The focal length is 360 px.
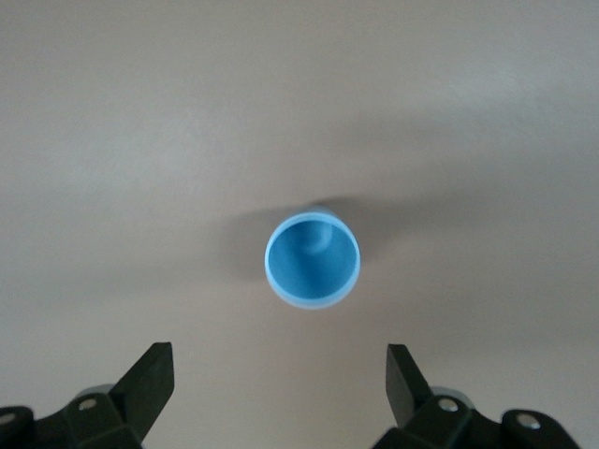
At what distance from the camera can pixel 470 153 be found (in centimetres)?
37.9

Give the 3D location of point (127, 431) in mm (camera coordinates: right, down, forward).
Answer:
(-42, 49, 86)

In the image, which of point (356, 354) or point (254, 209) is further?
point (356, 354)

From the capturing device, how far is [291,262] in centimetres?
36.1

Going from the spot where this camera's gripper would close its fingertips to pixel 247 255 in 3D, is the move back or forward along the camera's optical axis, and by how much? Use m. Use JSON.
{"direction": "forward", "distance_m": 0.236}

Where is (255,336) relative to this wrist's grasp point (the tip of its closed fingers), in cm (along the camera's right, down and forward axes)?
(-4.3, 6.2, 25.5)

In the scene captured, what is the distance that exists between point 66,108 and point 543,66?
19.02 inches

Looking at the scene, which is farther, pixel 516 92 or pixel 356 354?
pixel 356 354

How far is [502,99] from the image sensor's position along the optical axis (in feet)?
1.205

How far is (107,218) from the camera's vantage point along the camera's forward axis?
1.275 feet

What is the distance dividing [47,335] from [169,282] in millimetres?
159

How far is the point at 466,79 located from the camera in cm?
36.1

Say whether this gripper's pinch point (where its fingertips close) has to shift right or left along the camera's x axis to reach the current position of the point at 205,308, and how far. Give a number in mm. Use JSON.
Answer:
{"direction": "left", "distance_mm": 100}

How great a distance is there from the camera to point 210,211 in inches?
15.32

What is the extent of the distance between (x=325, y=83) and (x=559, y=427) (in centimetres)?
33.6

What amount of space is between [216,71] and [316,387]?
1.212 ft

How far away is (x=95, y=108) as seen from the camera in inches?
14.40

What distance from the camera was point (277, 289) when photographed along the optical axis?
0.980ft

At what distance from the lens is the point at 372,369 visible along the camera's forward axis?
0.430m

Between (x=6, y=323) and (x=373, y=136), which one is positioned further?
(x=6, y=323)

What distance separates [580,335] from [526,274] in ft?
0.350

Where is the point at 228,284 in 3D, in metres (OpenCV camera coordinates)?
(-0.082, 0.063, 0.406)

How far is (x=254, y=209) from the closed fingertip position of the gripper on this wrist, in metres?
0.243

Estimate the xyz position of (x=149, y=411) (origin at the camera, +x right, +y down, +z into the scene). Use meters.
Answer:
(-0.055, 0.066, 0.129)

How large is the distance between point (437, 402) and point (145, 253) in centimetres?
36.1
